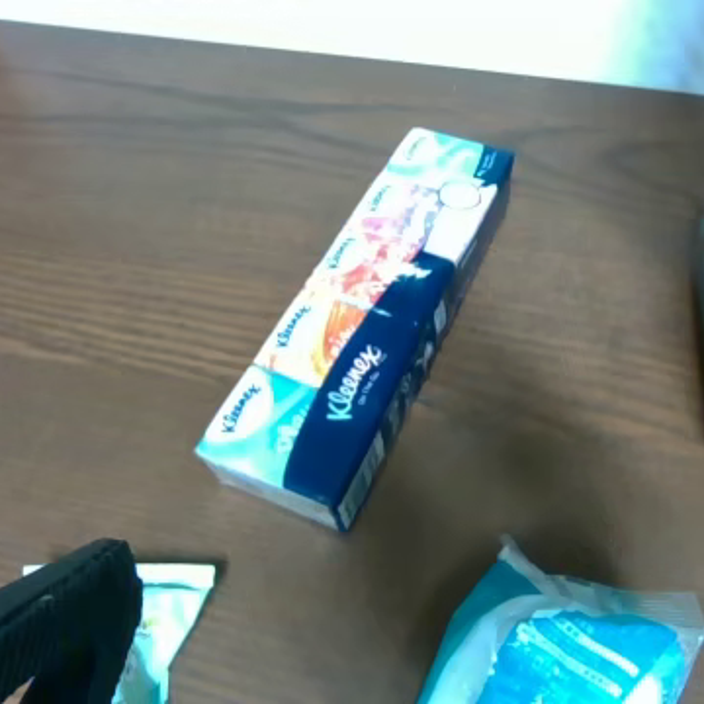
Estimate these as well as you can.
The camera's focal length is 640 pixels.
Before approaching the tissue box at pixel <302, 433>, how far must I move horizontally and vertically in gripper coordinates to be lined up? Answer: It's 6.4 cm left and 9.5 cm down.
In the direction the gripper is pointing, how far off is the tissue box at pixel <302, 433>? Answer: 18.4 cm or so.
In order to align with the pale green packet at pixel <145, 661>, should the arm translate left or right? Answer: Left.
